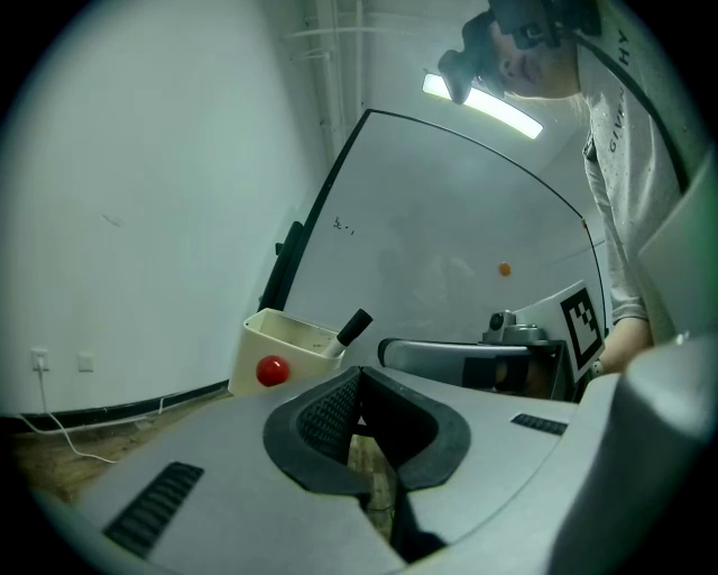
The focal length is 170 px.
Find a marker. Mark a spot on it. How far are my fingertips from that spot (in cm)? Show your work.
Where the fingertips would meet: at (370, 364), depth ≈ 11.0 cm
Marker: at (353, 325), depth ≈ 16.9 cm
Ahead = object depth - fingertip depth = 16.9 - 11.0 = 5.9 cm
Right of the fingertips ≈ -1.3 cm
Down from the fingertips ≈ -1.4 cm
Straight-line distance = √(ahead² + right² + down²) = √(5.9² + (-1.3)² + (-1.4)²) = 6.2 cm
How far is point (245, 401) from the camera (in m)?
0.060
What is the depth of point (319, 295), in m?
0.285
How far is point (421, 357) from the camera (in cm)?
10.0
